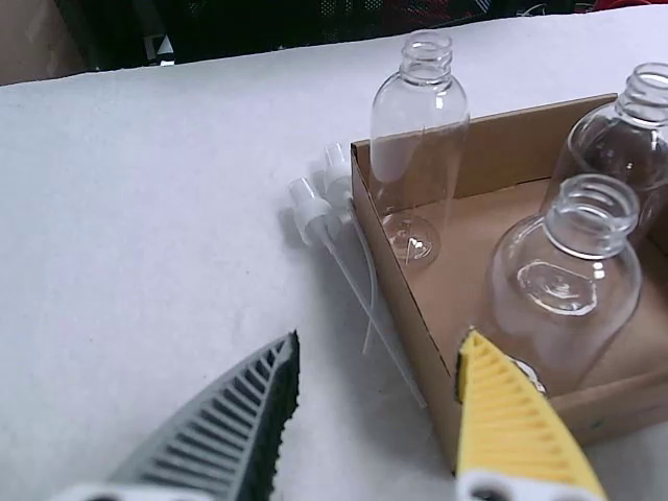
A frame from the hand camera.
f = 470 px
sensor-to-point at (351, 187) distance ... 0.260 m
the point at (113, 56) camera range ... 1.110 m
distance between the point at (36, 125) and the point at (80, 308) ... 0.159 m
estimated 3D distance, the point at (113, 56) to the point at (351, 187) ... 1.069 m
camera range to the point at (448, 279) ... 0.238 m
